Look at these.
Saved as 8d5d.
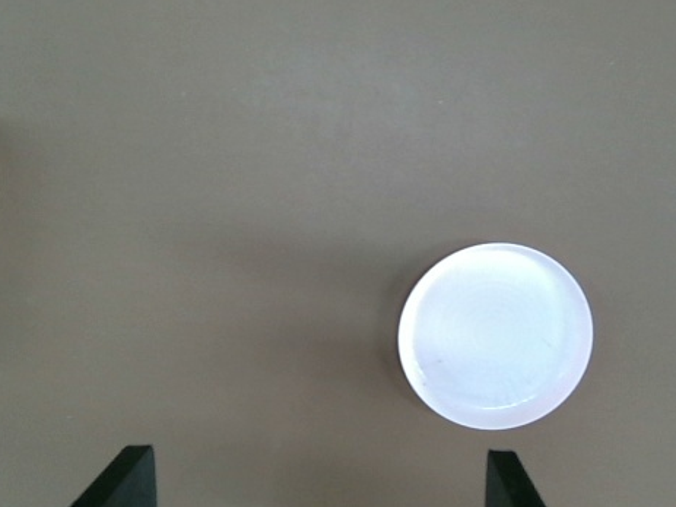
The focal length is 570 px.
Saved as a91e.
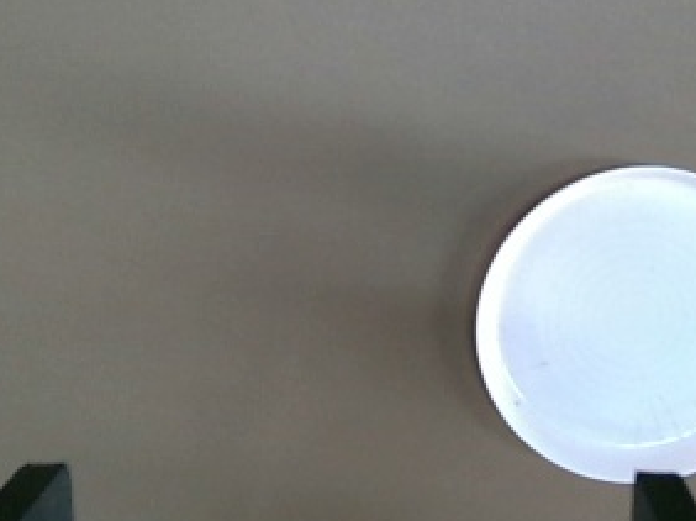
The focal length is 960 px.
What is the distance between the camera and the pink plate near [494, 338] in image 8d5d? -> 54.7 cm
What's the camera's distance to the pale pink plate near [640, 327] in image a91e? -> 54.5 cm
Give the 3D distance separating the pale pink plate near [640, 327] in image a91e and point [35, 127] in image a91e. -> 36.1 cm
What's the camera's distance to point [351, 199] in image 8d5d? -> 54.3 cm
